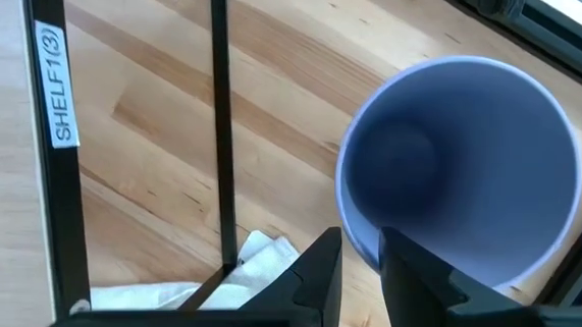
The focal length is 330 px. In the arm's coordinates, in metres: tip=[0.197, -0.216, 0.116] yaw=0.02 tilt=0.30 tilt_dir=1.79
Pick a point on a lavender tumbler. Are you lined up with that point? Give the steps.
Lavender tumbler: pixel (459, 168)
Spot straight below the gripper: (359, 200)
Offset right in the picture ≈ 0.051 m
Offset up in the picture ≈ 0.022 m
Picture right, in the arm's axes = (cos(yaw), sin(yaw)) = (cos(0.02), sin(0.02)) = (1.000, 0.020)
Picture up, in the arm's axes = (-sin(yaw), cos(yaw)) = (-0.020, 1.000)
Move = offset right × picture right + offset up × picture up = 0.051 × (1.000, 0.020) + 0.022 × (-0.020, 1.000) = (0.051, 0.023) m
Target = tip + move = (0.197, -0.216) + (0.051, 0.023) = (0.248, -0.193) m
Distance to move = √(0.051² + 0.023²) = 0.056 m
Lined up (within 0.02 m)? 0.056 ≥ 0.02, so no
